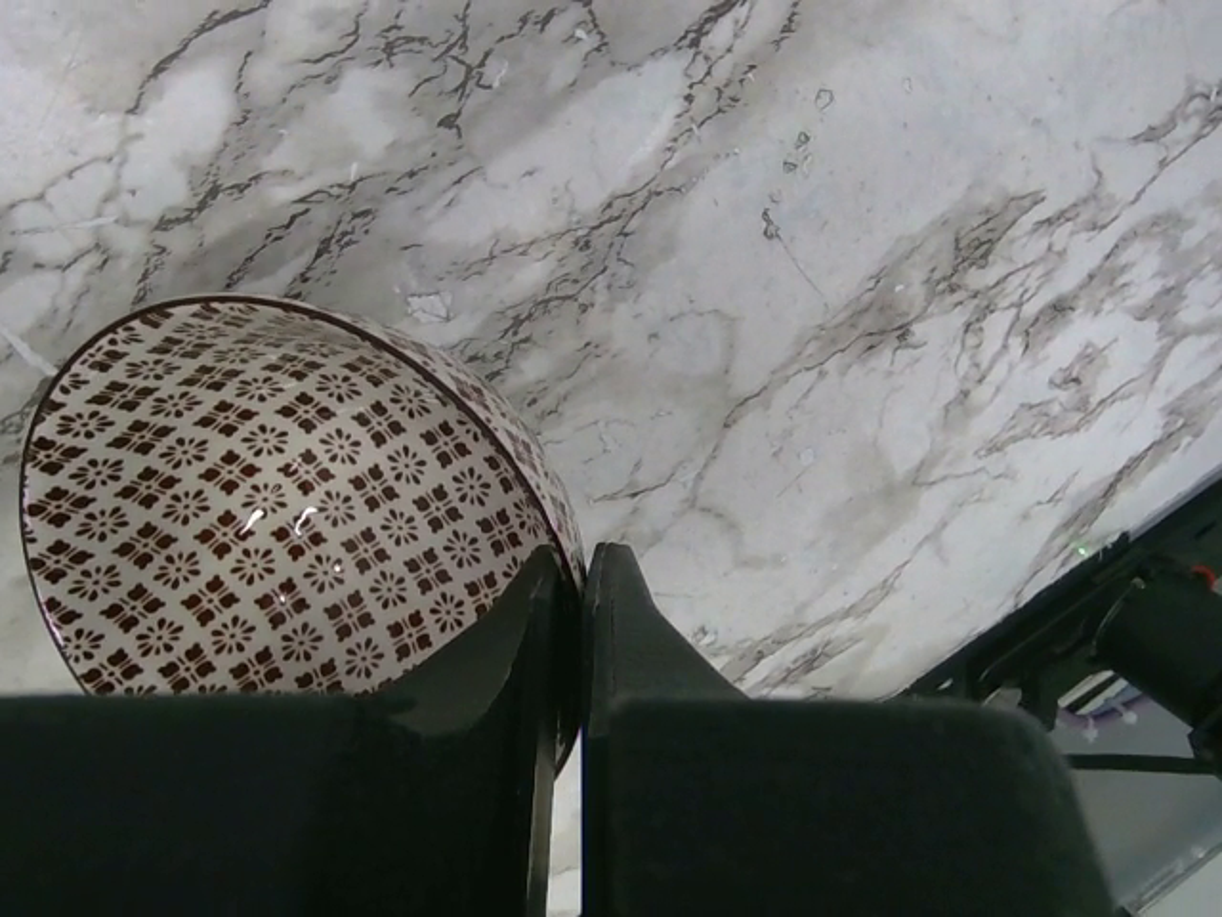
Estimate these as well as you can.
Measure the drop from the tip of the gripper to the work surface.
72 mm
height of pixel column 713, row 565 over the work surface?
0 mm
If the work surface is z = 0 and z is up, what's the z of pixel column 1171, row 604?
32 mm
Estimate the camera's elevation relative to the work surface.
186 mm
